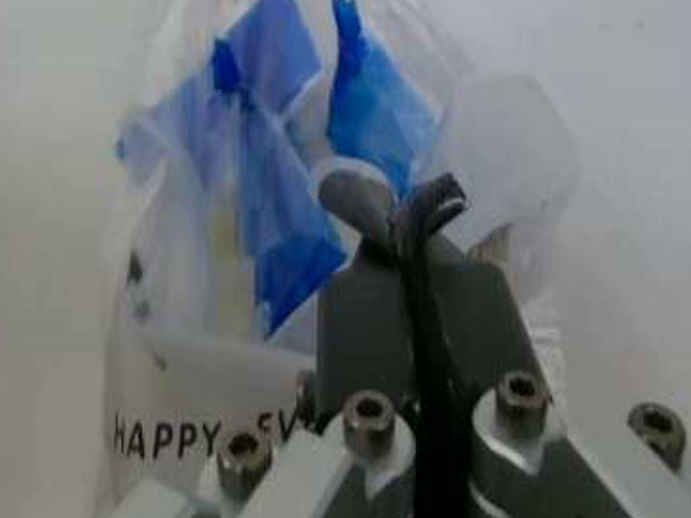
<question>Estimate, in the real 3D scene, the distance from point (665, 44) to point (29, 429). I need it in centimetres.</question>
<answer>55.2</answer>
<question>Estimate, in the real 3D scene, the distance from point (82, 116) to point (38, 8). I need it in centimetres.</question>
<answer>6.8</answer>
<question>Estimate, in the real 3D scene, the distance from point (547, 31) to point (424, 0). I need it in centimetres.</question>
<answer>7.8</answer>
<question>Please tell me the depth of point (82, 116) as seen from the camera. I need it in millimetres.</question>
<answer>470</answer>
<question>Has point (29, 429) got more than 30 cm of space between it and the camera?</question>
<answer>Yes</answer>
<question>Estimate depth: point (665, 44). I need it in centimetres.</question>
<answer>36.9</answer>
